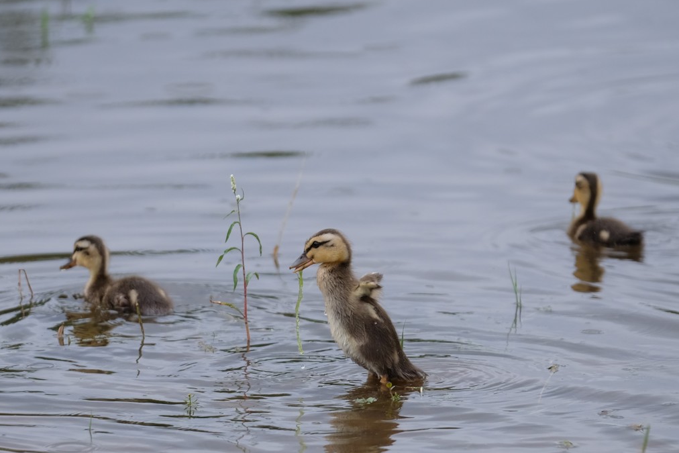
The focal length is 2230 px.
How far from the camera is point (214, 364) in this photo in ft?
43.6

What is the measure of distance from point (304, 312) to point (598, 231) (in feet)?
14.2

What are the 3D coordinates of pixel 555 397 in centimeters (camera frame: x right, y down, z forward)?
(116, 92, 1200)

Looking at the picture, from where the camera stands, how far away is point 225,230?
63.1 feet

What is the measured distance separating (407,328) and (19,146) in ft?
36.0

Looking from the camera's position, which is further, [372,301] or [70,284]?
[70,284]

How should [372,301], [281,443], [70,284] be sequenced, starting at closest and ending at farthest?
[281,443] → [372,301] → [70,284]

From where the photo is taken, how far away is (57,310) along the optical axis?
15819mm

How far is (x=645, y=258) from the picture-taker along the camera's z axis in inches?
707

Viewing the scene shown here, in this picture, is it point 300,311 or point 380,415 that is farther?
point 300,311

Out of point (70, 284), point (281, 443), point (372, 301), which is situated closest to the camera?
point (281, 443)

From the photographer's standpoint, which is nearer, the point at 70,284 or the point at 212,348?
the point at 212,348

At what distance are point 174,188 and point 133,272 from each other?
4.28m

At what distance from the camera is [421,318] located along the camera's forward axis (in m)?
14.9

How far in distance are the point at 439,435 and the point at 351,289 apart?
212 centimetres

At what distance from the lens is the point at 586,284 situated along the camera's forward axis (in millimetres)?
16533

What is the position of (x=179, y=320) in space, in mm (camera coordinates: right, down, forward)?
(-1093, 641, 15258)

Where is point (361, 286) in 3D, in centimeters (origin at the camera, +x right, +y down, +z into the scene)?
(13, 34, 1281)

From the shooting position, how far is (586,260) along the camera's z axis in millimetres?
18111

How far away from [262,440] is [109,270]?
22.8ft

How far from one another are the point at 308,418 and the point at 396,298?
4.20 metres

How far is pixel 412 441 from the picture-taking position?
36.2 feet

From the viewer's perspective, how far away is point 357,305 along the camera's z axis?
12953 mm
